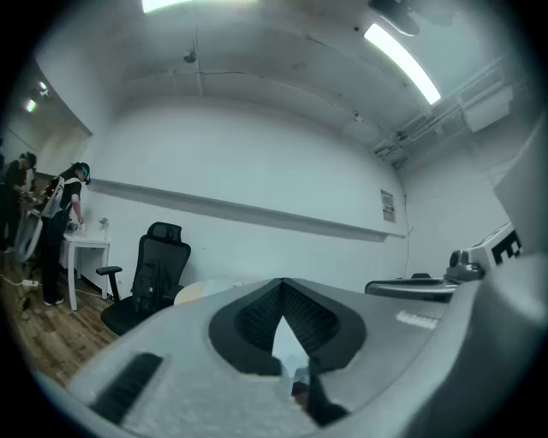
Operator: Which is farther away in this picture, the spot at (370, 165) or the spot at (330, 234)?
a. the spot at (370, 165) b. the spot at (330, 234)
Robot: a. the spot at (370, 165)
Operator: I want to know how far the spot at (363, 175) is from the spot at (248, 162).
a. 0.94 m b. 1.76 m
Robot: b. 1.76 m
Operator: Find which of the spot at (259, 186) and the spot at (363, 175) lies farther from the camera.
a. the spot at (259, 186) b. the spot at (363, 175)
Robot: b. the spot at (363, 175)
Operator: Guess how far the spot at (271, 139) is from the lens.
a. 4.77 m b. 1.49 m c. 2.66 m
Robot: b. 1.49 m
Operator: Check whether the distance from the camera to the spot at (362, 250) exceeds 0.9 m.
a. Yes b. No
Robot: a. Yes
